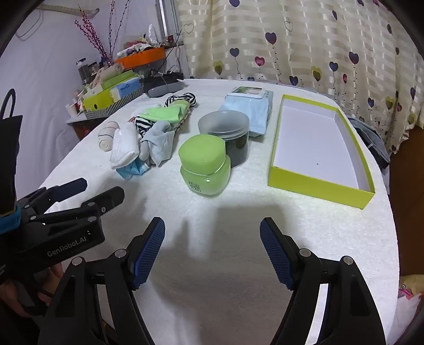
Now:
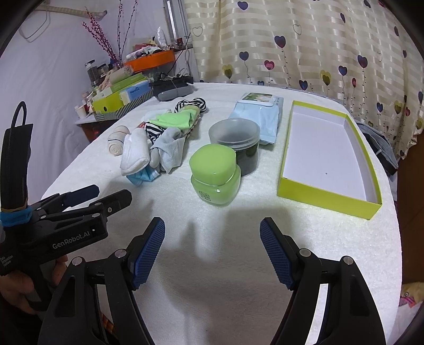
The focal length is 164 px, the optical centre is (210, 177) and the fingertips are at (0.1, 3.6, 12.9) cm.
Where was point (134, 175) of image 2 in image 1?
[124, 168]
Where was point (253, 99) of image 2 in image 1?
[243, 92]
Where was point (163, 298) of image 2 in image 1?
[155, 293]
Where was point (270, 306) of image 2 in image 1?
[266, 298]
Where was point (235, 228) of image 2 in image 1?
[227, 220]
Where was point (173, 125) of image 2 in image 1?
[163, 119]
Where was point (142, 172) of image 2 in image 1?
[131, 165]
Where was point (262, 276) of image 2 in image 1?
[256, 267]
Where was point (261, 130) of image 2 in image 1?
[251, 122]
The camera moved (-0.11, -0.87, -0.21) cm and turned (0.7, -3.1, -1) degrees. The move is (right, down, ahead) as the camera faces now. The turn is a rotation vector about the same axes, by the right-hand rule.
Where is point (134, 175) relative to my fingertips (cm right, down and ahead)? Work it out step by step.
Match in image 1: (124, 168)
Lens distortion: too large to triangulate
Depth by eye: about 22.5 cm
Right of the camera: about -11.4 cm
Down from the camera: about -0.4 cm
From the fingertips = (right, down, depth) - fingertips = (-11.4, -0.4, 22.5) - (0.1, 3.6, 12.9) = (-11.5, -4.0, 9.6) cm
Would the fingertips close on that exact spot? no
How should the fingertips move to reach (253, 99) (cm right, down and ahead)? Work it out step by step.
Match in image 1: (243, 92)
Lens distortion: too large to triangulate
Depth by eye: about 25.4 cm
Right of the camera: about 7.4 cm
Down from the camera: about -13.6 cm
From the fingertips = (right, down, depth) - fingertips = (7.4, -13.6, 25.4) - (0.1, 3.6, 12.9) = (7.3, -17.2, 12.5) cm
Would the fingertips close on that exact spot? no
